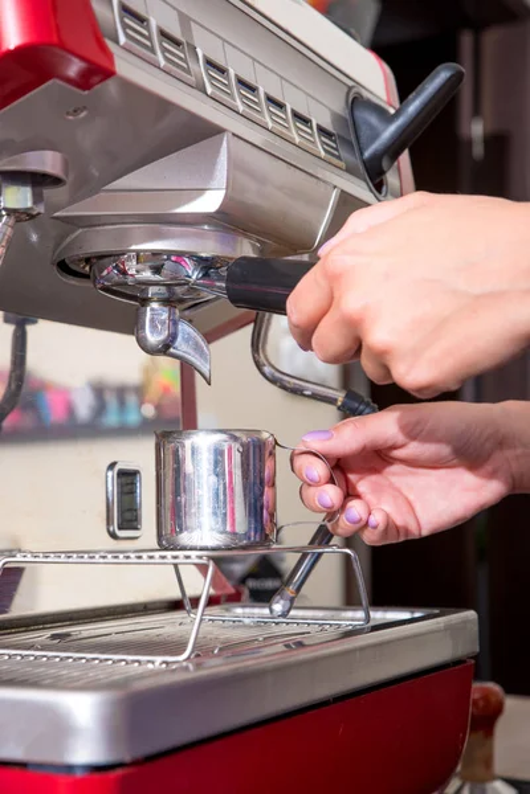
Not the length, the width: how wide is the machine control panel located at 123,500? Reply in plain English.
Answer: The machine control panel located at 123,500 has a width of 2.1 cm.
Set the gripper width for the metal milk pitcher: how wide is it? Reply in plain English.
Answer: To fit around the metal milk pitcher, the fingers should spread 6.6 cm.
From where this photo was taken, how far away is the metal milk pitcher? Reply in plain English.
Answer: Seen from the camera, the metal milk pitcher lies at a depth of 89.1 cm.
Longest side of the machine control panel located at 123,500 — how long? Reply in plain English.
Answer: The estimated length of the machine control panel located at 123,500 is 4.7 cm.
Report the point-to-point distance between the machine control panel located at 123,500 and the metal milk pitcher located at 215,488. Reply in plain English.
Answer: Going straight from the machine control panel located at 123,500 to the metal milk pitcher located at 215,488 covers 19.8 cm.
